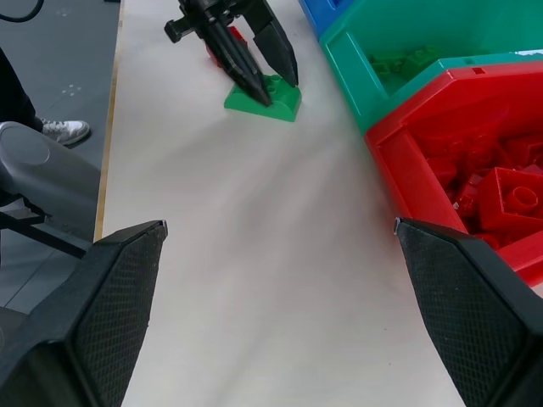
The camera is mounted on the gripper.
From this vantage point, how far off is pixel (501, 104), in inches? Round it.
9 inches
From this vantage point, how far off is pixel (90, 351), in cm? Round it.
6 centimetres
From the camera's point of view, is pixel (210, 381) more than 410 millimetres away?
No
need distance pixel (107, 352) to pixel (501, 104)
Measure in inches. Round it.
10 inches
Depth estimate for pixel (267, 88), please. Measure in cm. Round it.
28 centimetres
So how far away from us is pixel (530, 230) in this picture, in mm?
187 millimetres
